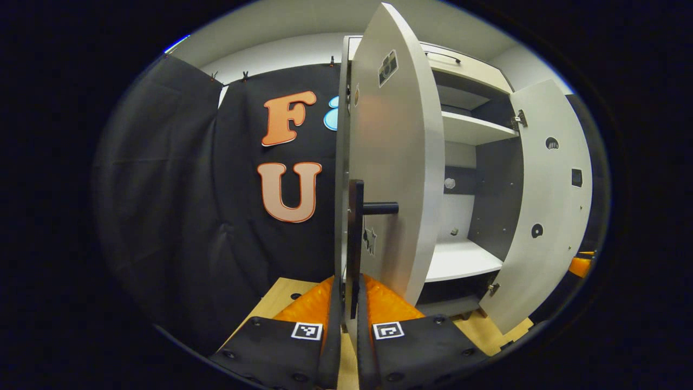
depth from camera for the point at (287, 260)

I'd estimate 89.8 cm.

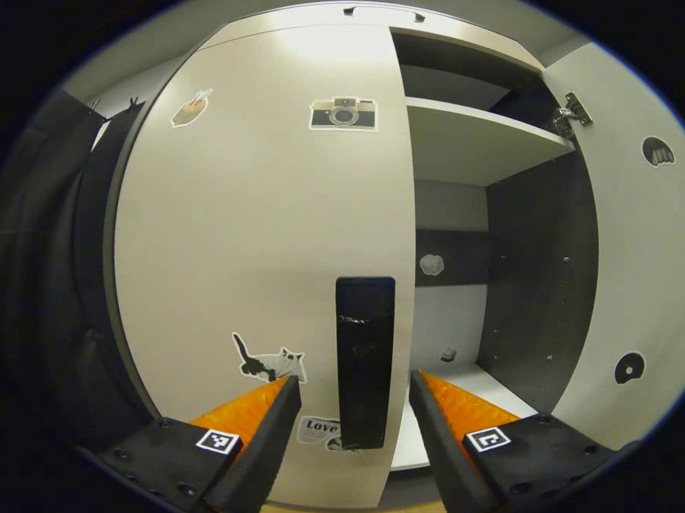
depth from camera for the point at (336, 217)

I'd estimate 16.6 cm.

